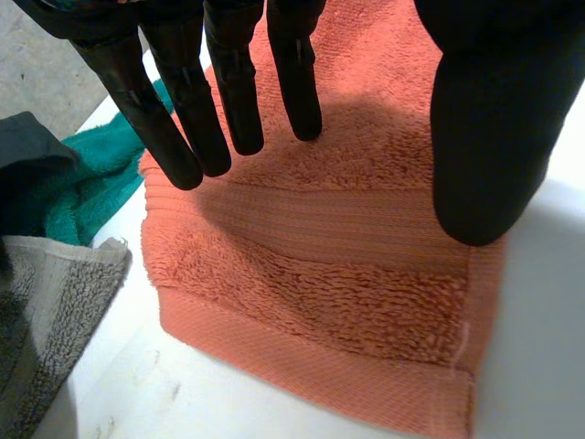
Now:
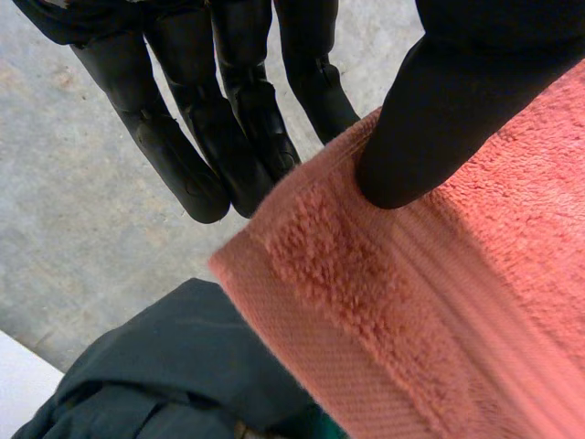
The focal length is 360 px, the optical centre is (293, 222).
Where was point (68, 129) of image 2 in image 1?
out of view
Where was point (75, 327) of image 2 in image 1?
out of view
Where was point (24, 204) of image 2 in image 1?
out of view
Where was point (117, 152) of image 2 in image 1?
out of view
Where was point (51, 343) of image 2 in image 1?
out of view
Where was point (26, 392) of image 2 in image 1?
out of view
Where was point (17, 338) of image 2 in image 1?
out of view
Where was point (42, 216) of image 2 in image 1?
out of view
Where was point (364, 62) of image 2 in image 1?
out of view
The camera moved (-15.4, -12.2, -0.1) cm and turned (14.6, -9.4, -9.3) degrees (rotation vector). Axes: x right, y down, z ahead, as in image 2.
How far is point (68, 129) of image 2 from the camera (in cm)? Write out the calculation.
Match in image 1: out of view, so can't triangulate
Estimated depth ~ 52.2 cm
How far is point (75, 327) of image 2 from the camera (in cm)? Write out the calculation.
Match in image 1: out of view, so can't triangulate
Estimated depth ~ 59.4 cm
